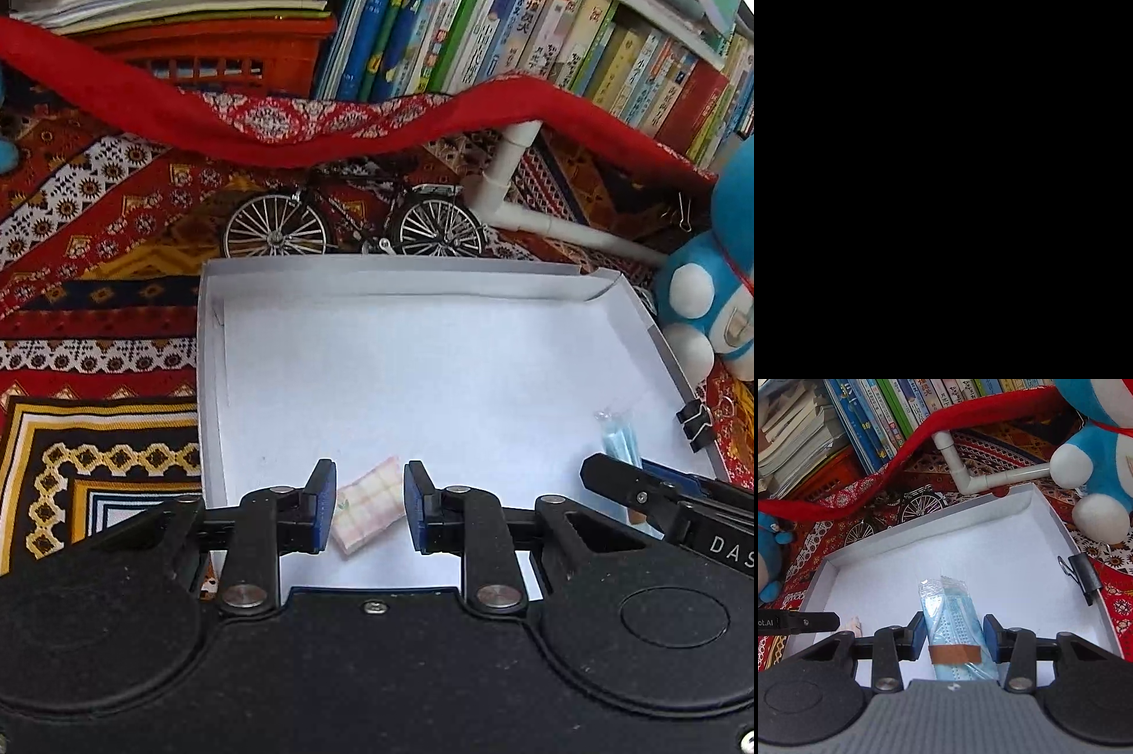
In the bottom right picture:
1. How far is the bagged mask pack near 954,622 from me, looking through this camera? Measure in metres. Roughly is fine.
0.13
2. Q: distance between the bagged mask pack near 954,622 and point 774,444? Measure in metres. Roughly is fine.
0.41
3. how far away is point 774,444 from the camera in this shot
Measure in metres. Roughly is fine.
0.27
4. I want to know how far point 845,589 is from the camera. Measure in metres. Roughly is fine.
0.28
5. How far does the camera sit from point 1053,647? Measure in metres. Roughly is fine.
0.08
